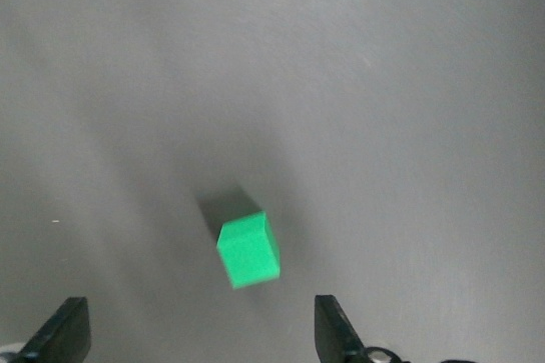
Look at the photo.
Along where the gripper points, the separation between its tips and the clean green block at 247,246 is 98 mm.
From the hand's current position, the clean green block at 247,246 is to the right.
